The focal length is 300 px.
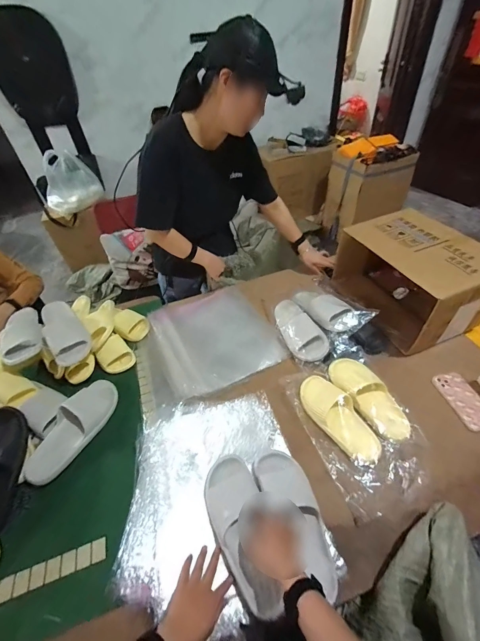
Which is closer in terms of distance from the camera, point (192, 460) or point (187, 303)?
point (192, 460)

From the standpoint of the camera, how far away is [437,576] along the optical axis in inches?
19.84

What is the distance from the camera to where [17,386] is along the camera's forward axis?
832 millimetres

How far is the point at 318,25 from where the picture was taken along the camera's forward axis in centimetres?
191.1

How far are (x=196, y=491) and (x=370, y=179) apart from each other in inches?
74.83

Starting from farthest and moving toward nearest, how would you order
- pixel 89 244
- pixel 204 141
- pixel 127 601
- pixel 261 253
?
pixel 89 244, pixel 261 253, pixel 204 141, pixel 127 601

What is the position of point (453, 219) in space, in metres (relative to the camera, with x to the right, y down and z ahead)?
(1.638, -0.771, 2.268)

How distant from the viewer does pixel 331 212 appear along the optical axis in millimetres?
2070

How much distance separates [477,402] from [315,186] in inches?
75.21

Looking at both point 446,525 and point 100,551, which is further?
point 100,551

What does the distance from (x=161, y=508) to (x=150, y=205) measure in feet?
2.625

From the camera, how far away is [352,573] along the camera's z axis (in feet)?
1.882

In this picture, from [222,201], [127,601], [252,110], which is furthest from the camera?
[222,201]

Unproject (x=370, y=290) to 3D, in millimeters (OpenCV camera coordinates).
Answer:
(481, -112, 1088)

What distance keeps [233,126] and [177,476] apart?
902 millimetres

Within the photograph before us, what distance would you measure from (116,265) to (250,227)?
3.677ft

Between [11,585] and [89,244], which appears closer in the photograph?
[11,585]

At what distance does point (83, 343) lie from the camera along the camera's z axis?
888mm

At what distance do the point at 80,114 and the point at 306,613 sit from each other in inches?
103.32

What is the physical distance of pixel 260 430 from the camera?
2.448ft

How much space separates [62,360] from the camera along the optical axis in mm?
834

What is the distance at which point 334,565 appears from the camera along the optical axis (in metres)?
0.589

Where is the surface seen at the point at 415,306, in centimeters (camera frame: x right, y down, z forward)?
(59.4, -4.8, 99.9)
